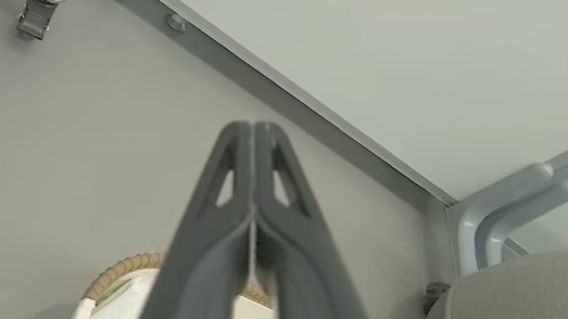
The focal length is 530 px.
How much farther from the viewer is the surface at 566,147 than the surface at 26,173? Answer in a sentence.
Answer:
The surface at 566,147 is 30.0 centimetres farther back.
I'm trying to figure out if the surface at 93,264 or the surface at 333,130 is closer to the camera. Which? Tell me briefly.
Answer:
Looks like the surface at 93,264.
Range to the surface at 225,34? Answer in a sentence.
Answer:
It's about 72.8 centimetres away.
